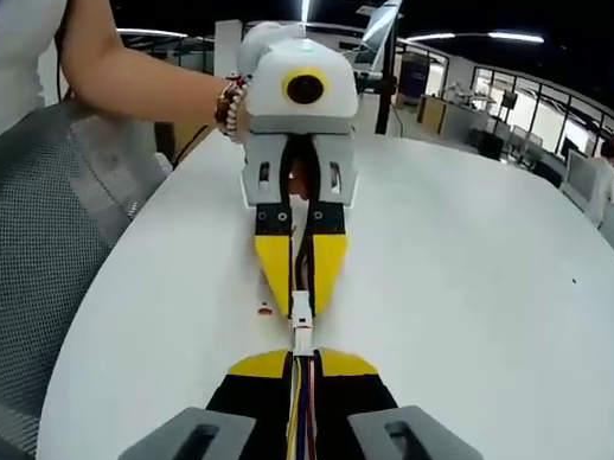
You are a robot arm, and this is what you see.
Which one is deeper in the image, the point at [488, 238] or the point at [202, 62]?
the point at [202, 62]
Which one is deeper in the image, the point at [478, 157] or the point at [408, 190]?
the point at [478, 157]
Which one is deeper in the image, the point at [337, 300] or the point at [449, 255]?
the point at [449, 255]
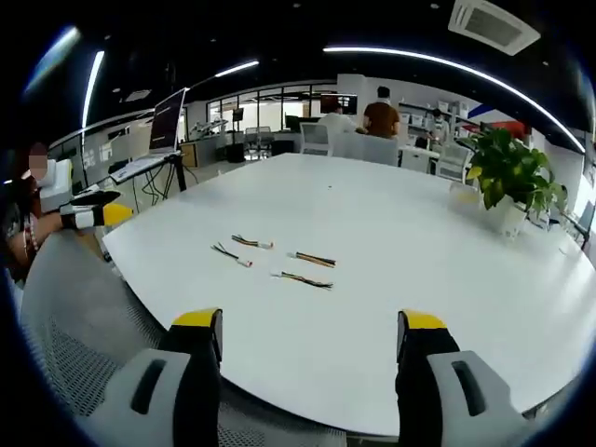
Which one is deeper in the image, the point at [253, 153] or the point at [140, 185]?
the point at [253, 153]
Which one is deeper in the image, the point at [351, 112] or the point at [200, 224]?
the point at [351, 112]
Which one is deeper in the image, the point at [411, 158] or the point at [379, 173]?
the point at [411, 158]
